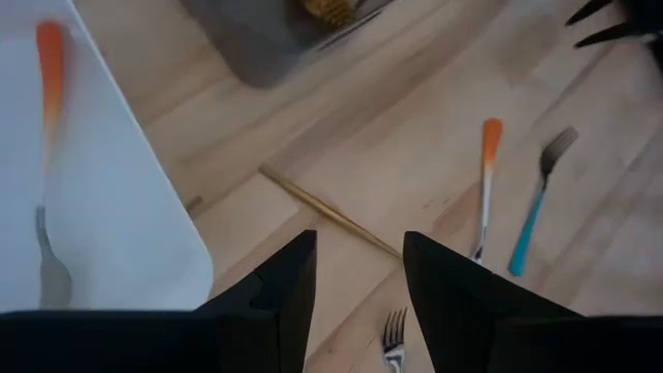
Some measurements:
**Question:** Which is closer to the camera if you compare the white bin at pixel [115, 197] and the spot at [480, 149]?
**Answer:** Checking the white bin at pixel [115, 197] against the spot at [480, 149], the one with less depth is the white bin at pixel [115, 197].

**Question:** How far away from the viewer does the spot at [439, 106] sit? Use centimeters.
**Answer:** The range from the camera to the spot at [439, 106] is 31.8 cm.

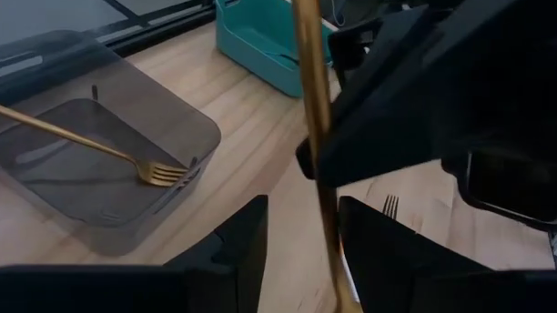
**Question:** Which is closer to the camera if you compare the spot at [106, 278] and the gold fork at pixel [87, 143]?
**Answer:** Checking the spot at [106, 278] against the gold fork at pixel [87, 143], the one with less depth is the spot at [106, 278].

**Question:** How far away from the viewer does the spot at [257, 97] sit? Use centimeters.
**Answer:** The range from the camera to the spot at [257, 97] is 45.6 cm.

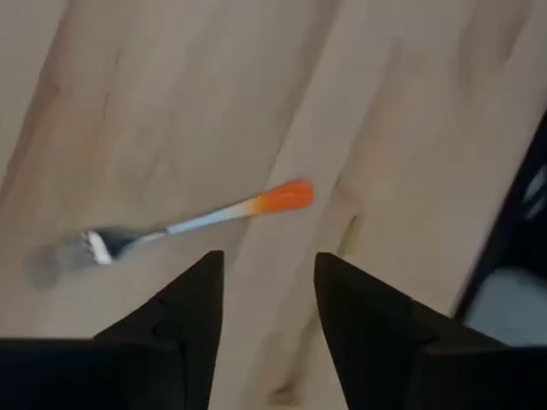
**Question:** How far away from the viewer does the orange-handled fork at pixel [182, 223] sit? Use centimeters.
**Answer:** The range from the camera to the orange-handled fork at pixel [182, 223] is 22.2 cm.

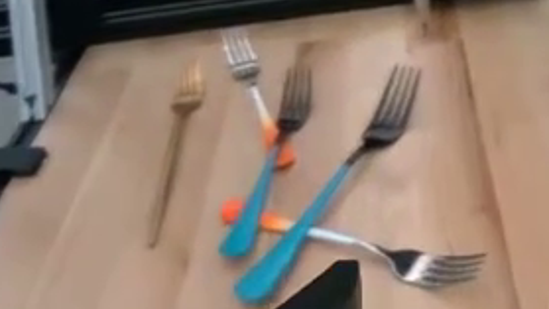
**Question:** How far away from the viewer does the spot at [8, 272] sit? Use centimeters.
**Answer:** The range from the camera to the spot at [8, 272] is 41.8 cm.

